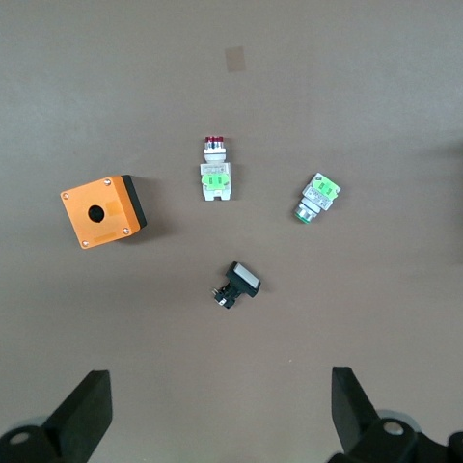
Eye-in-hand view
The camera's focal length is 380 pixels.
<question>what move, relative to the hand itself, reaches the orange-faced box at (103, 207)
[A] left by 168 millimeters, then up by 70 millimeters, then forward by 305 millimeters
[B] left by 168 millimeters, then down by 70 millimeters, then forward by 305 millimeters
[C] right by 168 millimeters, then up by 70 millimeters, then forward by 305 millimeters
[D] right by 168 millimeters, then down by 70 millimeters, then forward by 305 millimeters</question>
<answer>[A]</answer>
